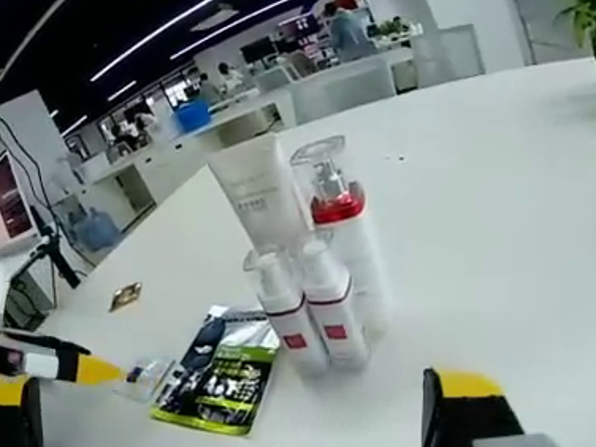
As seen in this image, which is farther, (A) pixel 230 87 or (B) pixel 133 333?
(A) pixel 230 87

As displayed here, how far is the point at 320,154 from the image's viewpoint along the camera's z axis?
0.714 ft

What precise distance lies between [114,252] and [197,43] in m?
5.725

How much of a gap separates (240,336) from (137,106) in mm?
5642

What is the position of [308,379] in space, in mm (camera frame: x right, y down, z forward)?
(13, 129, 257)

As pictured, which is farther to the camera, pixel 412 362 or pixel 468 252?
pixel 468 252

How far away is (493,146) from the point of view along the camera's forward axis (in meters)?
0.483

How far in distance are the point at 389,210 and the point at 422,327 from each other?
0.213m

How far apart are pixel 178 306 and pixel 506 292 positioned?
1.298ft

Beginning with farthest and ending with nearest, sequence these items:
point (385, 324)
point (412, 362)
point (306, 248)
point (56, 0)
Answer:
point (56, 0)
point (385, 324)
point (412, 362)
point (306, 248)

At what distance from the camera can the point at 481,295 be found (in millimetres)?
262

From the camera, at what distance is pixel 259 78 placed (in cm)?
339.6

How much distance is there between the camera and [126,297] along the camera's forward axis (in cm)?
50.5

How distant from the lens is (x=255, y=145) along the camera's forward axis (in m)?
0.224

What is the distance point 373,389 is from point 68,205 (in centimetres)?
412.1

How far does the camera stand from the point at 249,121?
11.855 feet

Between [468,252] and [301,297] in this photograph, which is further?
[468,252]

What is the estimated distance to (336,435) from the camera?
203 mm

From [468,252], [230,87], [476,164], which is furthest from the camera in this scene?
[230,87]

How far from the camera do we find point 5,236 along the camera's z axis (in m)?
0.620

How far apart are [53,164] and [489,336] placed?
4.807 m

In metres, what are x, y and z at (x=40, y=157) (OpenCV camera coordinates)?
(-3.362, -0.924, 3.398)

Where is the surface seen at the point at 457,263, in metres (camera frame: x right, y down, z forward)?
(0.163, 0.039, 0.309)
